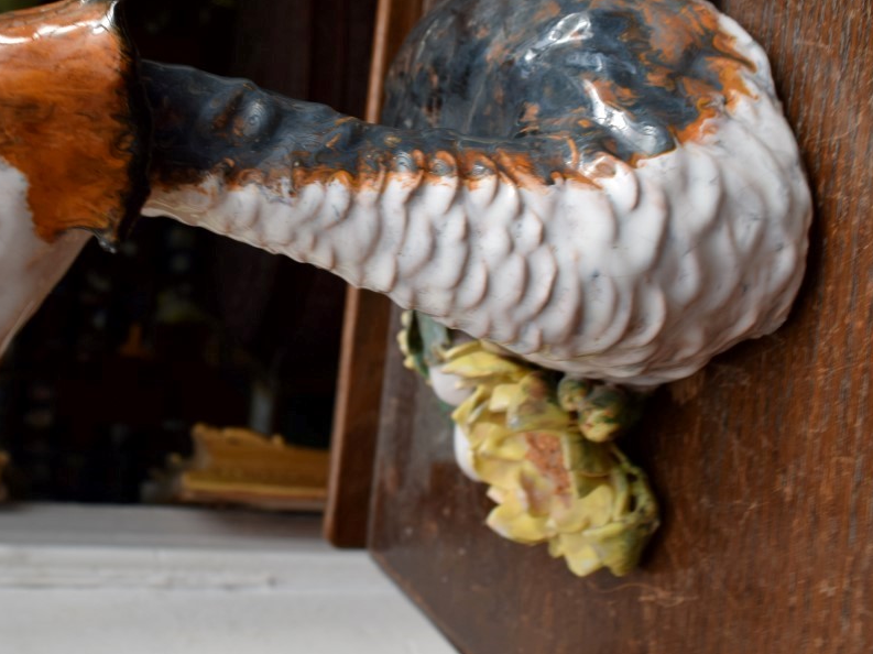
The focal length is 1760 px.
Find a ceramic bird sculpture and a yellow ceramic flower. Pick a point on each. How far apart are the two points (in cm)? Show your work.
Ceramic bird sculpture: pixel (443, 208), depth ≈ 48.6 cm
Yellow ceramic flower: pixel (548, 466), depth ≈ 60.5 cm
Offset across the image ≈ 9.7 cm
Depth offset = 60.5 - 48.6 = 11.9 cm
Distance = √(offset across the image² + depth offset²) = √(9.7² + 11.9²) = 15.4 cm
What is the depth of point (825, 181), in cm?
51.6
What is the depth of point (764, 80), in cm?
52.6
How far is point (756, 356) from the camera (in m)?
0.540
